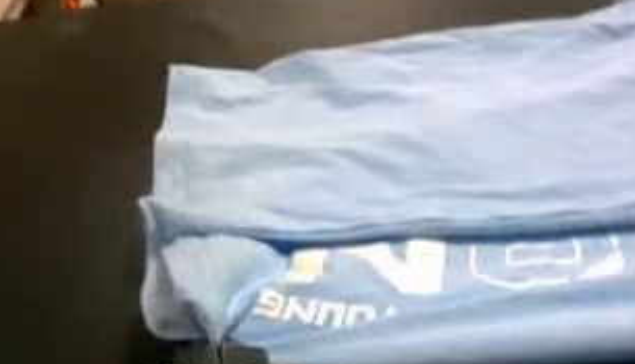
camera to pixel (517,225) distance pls 289 mm
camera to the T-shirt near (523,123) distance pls 358 mm
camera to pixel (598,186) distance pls 318 mm
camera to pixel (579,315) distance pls 272 mm
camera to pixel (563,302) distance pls 275 mm
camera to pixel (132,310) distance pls 276 mm
